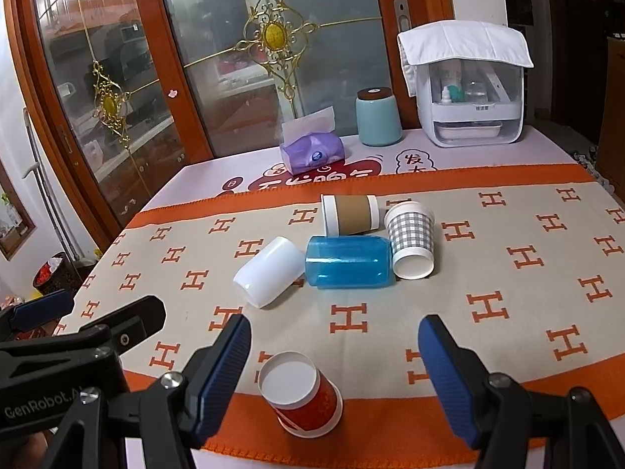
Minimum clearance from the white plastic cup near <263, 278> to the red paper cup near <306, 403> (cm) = 12.4
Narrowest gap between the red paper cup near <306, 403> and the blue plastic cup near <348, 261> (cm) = 13.6
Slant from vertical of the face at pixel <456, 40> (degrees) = 41
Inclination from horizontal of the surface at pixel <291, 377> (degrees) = 4
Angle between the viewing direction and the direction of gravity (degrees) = 53
